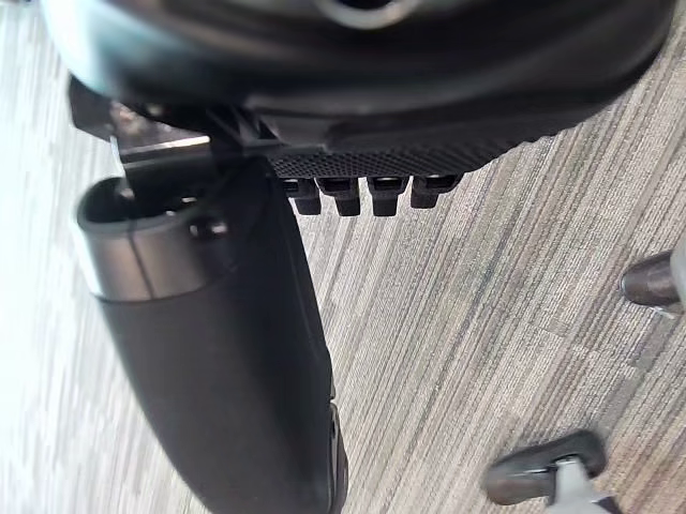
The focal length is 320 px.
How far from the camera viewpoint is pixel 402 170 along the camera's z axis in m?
0.08

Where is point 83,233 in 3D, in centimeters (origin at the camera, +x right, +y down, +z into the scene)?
(-3.8, -0.4, 4.6)

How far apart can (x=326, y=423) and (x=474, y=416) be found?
23.94 inches

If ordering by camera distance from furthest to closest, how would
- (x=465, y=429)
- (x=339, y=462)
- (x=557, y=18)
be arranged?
(x=465, y=429), (x=339, y=462), (x=557, y=18)

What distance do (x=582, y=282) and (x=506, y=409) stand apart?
9.77 inches

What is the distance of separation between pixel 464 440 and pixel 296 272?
2.153 ft

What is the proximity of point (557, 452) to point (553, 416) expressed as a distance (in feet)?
0.17

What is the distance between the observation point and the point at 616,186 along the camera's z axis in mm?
478

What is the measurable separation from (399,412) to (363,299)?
0.776 feet

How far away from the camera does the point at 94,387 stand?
1171 millimetres

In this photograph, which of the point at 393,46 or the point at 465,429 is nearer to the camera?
the point at 393,46

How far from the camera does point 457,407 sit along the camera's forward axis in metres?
0.60

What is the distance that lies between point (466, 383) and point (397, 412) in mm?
156

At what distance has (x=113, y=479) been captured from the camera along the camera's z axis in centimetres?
113.9

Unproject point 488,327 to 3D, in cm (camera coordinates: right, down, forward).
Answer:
(24.3, 11.3, 56.8)

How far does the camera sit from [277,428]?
0.06m

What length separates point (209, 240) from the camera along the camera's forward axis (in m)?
0.05

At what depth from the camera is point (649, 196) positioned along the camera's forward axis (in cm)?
46.2

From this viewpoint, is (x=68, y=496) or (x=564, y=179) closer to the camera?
(x=564, y=179)

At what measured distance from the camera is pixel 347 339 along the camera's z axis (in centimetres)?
69.6

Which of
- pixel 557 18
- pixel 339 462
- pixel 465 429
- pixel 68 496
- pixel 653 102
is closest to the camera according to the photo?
pixel 557 18

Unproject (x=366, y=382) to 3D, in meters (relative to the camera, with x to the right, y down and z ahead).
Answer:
(0.035, 0.253, 0.680)

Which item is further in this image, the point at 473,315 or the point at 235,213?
the point at 473,315
